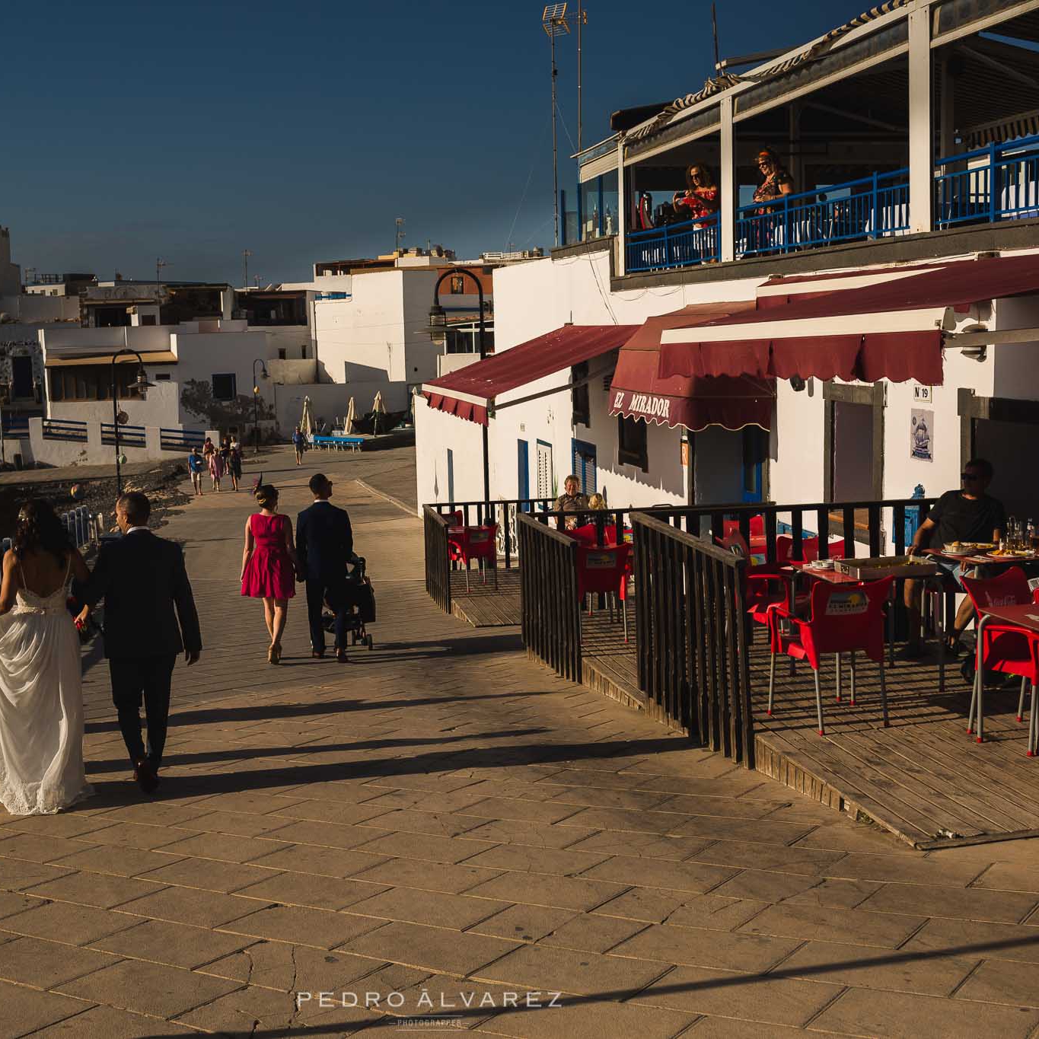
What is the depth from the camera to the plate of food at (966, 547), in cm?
851.6
